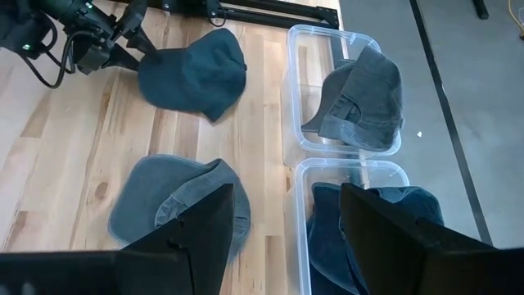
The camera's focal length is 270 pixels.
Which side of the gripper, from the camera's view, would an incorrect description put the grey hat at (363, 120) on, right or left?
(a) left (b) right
a
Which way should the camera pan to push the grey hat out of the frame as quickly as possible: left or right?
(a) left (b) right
a
